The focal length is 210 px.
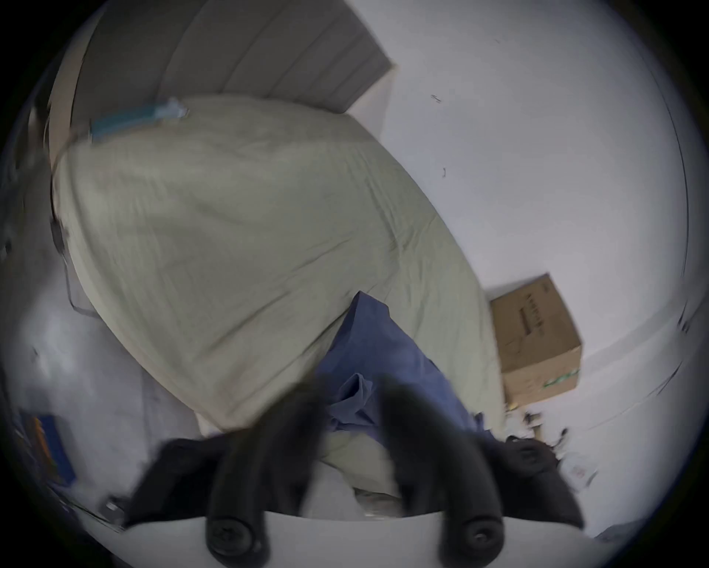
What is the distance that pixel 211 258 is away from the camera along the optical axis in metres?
0.163

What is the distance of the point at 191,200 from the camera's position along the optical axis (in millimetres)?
164

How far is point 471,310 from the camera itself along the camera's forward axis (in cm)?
75.5

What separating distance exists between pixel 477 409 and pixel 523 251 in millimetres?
1061

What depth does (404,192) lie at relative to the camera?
2.428 ft

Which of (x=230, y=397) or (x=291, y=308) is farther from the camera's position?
(x=291, y=308)

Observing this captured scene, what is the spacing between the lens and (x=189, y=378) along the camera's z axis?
0.367 ft

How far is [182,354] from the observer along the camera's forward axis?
0.116 metres

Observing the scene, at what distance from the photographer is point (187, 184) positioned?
0.165 meters

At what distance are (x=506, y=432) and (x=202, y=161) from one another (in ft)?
4.442

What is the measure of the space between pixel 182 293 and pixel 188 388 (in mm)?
75

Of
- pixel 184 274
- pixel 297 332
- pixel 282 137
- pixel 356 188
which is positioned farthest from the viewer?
pixel 356 188

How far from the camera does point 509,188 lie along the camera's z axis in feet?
2.810

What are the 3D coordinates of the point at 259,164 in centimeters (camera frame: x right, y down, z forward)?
(-14.2, -18.0, 26.0)

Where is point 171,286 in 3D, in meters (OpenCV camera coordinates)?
(-0.149, 0.001, 0.128)

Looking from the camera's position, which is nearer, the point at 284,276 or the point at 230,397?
the point at 230,397

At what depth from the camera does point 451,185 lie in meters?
0.972

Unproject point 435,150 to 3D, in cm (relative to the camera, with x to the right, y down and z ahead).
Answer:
(41.5, -69.3, 88.5)

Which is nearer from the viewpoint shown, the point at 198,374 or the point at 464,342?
the point at 198,374

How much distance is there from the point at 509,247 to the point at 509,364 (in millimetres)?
687

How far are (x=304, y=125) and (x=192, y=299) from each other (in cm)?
51.4

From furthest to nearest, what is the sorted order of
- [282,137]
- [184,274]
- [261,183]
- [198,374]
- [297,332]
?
[282,137]
[261,183]
[297,332]
[184,274]
[198,374]

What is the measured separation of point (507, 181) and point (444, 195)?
1.251 feet
